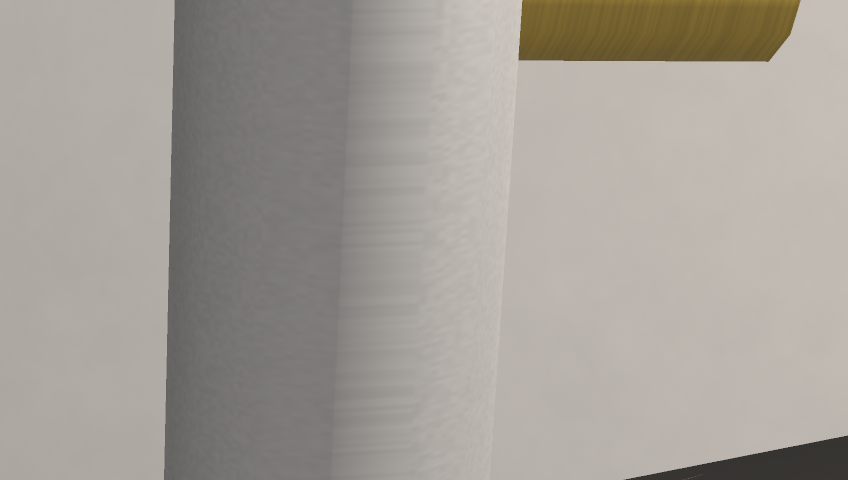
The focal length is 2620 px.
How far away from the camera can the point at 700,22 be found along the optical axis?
0.626 m

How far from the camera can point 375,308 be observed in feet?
1.486

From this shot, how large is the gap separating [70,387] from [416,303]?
2255 mm

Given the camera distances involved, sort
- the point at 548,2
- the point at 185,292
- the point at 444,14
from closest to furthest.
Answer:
the point at 444,14
the point at 185,292
the point at 548,2

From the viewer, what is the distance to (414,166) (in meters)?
0.446

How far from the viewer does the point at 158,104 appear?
2.620 meters

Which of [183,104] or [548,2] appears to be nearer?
[183,104]

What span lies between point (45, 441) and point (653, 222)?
669mm

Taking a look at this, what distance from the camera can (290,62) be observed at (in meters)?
0.438

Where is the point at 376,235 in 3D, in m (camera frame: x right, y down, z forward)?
(-0.008, -0.001, 0.448)

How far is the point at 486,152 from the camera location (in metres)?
0.456

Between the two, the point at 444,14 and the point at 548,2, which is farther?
the point at 548,2

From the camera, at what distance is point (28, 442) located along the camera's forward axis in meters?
2.694

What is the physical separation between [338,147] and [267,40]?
22 mm

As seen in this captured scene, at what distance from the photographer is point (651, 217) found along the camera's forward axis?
2.533 metres

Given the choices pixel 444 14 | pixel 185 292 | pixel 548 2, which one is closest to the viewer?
pixel 444 14

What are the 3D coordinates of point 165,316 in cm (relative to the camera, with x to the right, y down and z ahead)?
(-26.1, 7.7, 264.6)

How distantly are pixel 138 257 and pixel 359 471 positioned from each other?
219.9cm

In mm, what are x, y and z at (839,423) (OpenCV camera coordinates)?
(400, 177, 2520)

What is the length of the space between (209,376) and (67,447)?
2253mm

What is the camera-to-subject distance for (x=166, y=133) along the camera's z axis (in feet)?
8.602

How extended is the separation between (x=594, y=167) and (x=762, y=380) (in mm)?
262
